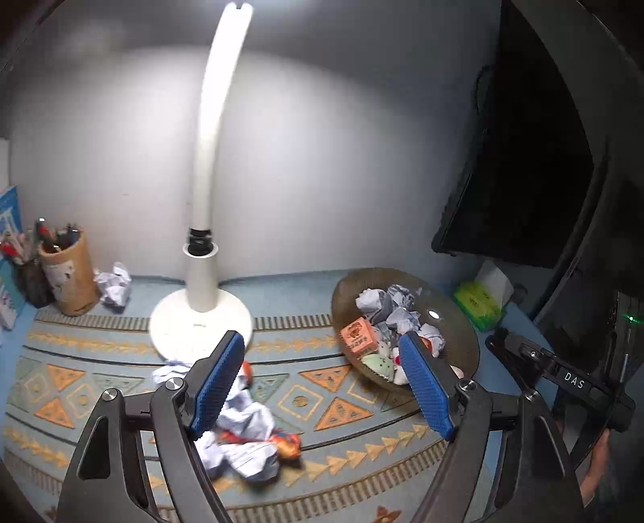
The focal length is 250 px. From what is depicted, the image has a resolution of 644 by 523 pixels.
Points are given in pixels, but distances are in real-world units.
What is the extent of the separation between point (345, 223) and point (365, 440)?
34.8 cm

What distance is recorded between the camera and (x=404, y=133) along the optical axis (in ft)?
1.170

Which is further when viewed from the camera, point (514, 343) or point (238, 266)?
point (238, 266)

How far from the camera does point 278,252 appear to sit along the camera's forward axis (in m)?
0.427

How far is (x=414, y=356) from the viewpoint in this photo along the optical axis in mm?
98

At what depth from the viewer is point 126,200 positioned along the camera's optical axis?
0.279 metres

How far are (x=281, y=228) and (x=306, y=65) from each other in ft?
0.861

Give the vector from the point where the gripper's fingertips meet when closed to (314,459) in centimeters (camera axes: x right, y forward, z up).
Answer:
(-0.6, 9.4, -18.7)

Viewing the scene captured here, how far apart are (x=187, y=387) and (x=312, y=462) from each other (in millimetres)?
239

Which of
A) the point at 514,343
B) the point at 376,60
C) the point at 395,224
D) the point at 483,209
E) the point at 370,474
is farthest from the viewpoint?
the point at 395,224

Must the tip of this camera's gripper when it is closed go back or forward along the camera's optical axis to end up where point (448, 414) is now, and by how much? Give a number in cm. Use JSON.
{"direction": "back", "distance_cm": 6.8}

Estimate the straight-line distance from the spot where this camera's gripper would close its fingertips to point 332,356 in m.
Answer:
0.255

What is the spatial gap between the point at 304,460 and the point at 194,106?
46.0 centimetres

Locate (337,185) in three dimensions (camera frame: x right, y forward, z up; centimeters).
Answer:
(3.0, 38.4, 13.5)

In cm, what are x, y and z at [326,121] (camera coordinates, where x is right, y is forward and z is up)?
(1.0, 31.5, 21.4)

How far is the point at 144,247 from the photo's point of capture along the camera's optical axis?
13.13 inches

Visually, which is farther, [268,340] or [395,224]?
[395,224]

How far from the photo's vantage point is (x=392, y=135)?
353 mm

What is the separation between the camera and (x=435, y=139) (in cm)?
37.6

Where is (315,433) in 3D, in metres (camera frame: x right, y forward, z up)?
(-0.004, 0.254, -0.202)

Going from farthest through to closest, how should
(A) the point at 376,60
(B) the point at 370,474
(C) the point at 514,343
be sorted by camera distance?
(A) the point at 376,60 > (B) the point at 370,474 > (C) the point at 514,343

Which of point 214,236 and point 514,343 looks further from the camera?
point 214,236

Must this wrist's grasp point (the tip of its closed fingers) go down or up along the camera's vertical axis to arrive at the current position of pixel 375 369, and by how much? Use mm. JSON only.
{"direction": "down", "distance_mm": 99}

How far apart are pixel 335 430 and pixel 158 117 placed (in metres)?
0.471

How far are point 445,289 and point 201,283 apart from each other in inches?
23.69

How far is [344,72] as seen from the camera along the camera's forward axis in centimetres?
27.2

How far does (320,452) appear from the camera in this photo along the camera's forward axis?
0.234 m
